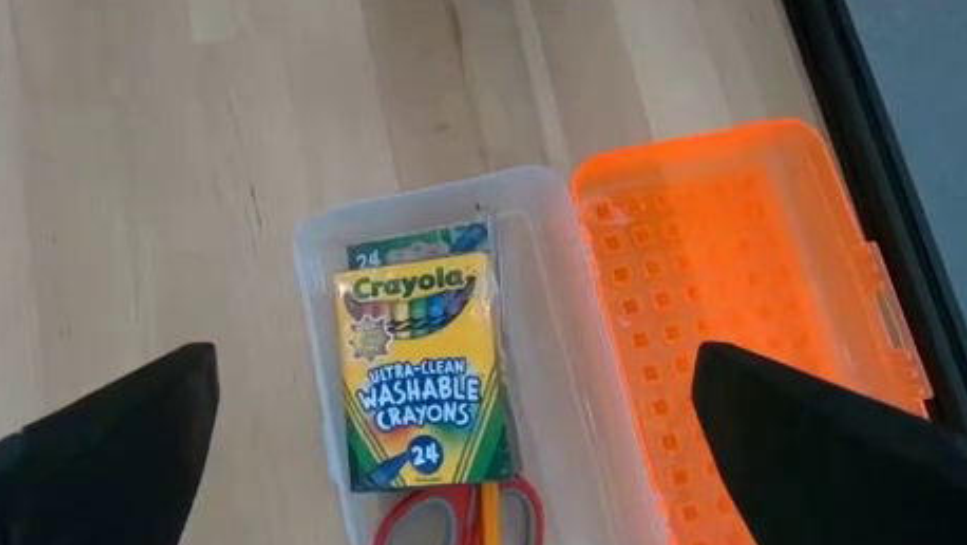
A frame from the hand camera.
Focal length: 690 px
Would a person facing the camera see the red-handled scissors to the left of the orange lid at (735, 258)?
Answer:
No
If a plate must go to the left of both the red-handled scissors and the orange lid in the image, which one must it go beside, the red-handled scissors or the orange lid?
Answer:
The red-handled scissors
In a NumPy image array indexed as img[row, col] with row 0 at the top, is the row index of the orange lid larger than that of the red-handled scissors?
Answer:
No
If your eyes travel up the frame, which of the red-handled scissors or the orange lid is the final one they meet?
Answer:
The orange lid
